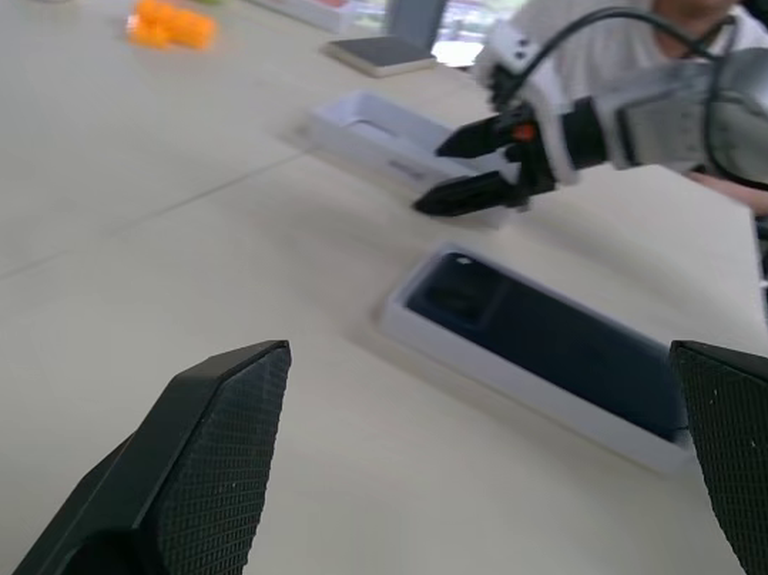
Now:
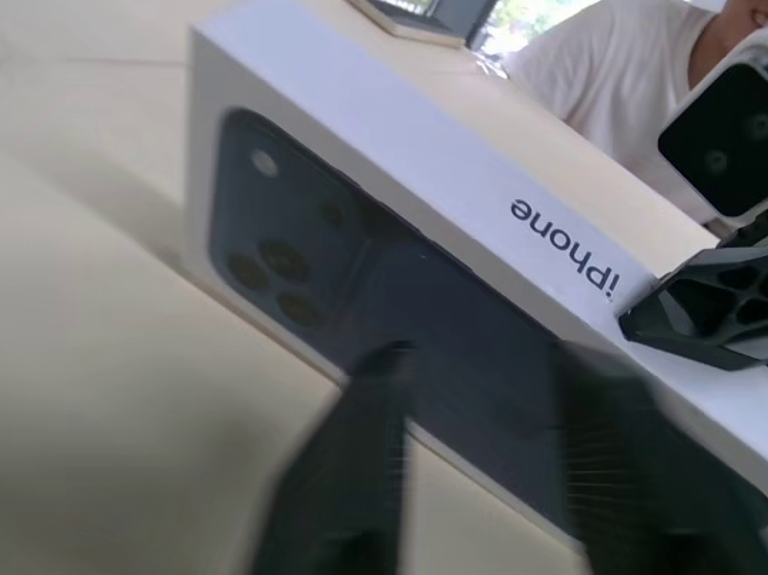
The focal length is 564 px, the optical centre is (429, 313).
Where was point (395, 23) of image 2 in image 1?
[376, 66]
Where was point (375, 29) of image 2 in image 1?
[361, 76]
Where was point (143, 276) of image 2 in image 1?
hidden
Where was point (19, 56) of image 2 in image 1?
[130, 221]
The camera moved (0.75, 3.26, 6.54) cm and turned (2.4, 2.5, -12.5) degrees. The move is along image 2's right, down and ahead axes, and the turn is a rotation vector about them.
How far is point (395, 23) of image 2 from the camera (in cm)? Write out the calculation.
In image 1: (376, 66)
Lens distortion: small
With the camera's turn undone = (376, 66) rotated by (-2.4, -2.5, 12.5) degrees = (404, 85)
Parallax in y = 85 - 23 = 62 px
Pixels from centre = 85 - 313 = -228 px
Depth = (focal length × move down - pixels from centre × move ahead) / parallax = (564 × 3.26 - (-228) × 6.54) / 62 = (1838.64 - (-1491.12)) / 62 = 3329.76 / 62 = 53.7 cm
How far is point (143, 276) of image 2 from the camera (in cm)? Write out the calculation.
In image 1: hidden, so can't triangulate
Depth by eye ≈ 16.9 cm
